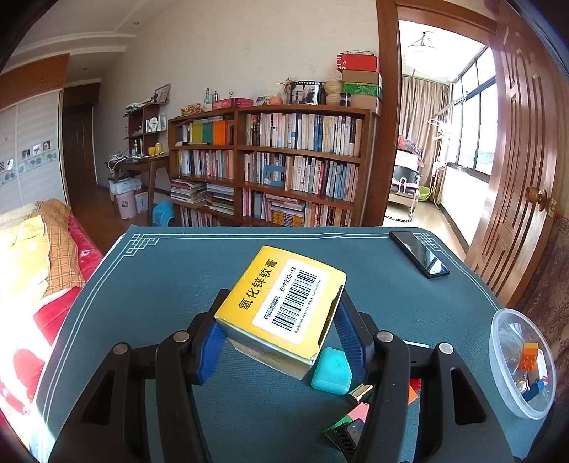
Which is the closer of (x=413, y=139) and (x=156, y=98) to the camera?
(x=156, y=98)

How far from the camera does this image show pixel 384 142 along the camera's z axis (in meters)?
1.066

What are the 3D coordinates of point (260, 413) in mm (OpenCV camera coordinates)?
(-19, 165, 156)

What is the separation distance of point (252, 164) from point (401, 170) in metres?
2.203

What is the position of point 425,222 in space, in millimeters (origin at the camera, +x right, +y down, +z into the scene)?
(2201, -242, 2807)

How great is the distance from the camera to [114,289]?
0.880ft

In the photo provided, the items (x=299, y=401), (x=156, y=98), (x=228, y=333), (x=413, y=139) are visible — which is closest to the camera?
(x=228, y=333)

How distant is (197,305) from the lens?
271 mm

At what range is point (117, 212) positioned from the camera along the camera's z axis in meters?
2.201

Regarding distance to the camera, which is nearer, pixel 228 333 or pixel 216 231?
pixel 228 333

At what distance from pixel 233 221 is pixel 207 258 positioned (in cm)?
124.7

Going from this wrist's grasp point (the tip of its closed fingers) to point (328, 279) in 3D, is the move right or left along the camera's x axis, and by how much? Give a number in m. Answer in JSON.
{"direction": "right", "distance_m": 0.021}

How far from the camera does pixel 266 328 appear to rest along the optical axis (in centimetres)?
7.8

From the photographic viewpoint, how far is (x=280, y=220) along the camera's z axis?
4.655 feet

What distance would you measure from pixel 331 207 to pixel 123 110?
325.0 cm

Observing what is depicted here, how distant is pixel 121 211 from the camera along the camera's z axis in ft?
7.066

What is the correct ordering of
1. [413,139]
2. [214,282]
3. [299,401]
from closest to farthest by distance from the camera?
1. [299,401]
2. [214,282]
3. [413,139]

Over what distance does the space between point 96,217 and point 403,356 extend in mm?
3328

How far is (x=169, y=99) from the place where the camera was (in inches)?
66.51

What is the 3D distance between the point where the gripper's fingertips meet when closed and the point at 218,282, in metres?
0.208

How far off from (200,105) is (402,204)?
3.197 m

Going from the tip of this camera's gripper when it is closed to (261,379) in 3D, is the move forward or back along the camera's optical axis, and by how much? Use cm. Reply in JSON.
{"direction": "forward", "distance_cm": 5.9}

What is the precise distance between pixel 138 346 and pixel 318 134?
1.200 m

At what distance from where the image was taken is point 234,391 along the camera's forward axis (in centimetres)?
17.4

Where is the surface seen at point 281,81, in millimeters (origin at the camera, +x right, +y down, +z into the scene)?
(2, -1028, 1167)

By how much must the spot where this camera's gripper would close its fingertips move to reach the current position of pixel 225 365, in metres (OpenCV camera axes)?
(-0.059, 0.101, 0.069)

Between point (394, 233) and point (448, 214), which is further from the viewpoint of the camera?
point (448, 214)
